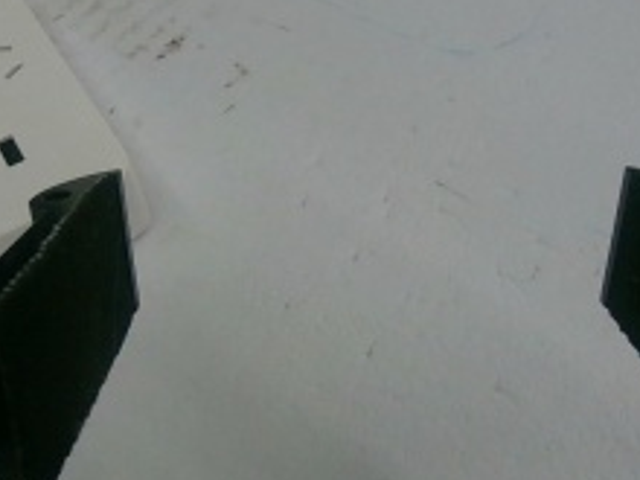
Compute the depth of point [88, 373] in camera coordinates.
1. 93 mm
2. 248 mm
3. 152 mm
1
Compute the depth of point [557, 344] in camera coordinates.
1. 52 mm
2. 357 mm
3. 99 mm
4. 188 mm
4
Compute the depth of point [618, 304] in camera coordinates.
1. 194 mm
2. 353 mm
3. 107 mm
3
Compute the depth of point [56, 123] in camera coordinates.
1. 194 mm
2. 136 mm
1
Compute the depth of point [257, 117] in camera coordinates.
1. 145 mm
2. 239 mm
2
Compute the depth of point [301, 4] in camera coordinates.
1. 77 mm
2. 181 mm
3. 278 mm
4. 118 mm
3
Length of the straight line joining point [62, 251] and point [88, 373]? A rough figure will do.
19 mm.
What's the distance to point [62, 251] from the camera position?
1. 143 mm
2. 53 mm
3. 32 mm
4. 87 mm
4
